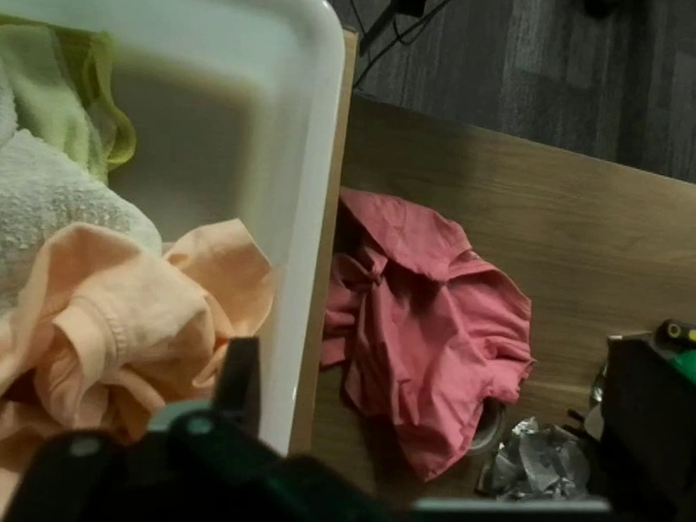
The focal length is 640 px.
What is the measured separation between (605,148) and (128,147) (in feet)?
5.277

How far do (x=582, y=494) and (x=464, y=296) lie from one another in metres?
0.257

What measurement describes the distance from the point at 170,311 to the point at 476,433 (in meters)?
0.508

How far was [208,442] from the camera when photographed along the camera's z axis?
108 millimetres

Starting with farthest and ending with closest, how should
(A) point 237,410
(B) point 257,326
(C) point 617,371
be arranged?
1. (B) point 257,326
2. (C) point 617,371
3. (A) point 237,410

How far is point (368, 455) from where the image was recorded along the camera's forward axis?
2.216 ft

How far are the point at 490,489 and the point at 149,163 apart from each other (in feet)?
1.725

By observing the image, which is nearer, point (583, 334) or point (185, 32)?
point (185, 32)

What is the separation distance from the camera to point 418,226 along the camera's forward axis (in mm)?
701

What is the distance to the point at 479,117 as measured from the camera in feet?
5.321

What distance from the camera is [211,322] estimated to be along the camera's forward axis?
11.52 inches

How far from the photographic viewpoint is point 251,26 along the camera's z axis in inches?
13.30

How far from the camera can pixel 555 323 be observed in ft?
2.505

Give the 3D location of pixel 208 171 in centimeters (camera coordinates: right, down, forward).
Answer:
(-8.4, -5.3, 38.4)

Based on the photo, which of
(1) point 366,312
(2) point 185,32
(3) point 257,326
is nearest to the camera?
(3) point 257,326

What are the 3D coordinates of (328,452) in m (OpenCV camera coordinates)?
(-0.021, 0.198, 0.663)

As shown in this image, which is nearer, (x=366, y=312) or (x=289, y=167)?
(x=289, y=167)

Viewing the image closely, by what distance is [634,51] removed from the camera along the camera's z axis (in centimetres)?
180.8

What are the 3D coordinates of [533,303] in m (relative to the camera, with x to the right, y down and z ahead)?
(0.214, 0.049, 0.757)

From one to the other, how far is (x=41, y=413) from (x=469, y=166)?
0.582m

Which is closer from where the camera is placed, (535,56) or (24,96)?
(24,96)

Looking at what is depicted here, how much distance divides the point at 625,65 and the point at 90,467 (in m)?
1.950

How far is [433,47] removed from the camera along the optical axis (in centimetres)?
160.5
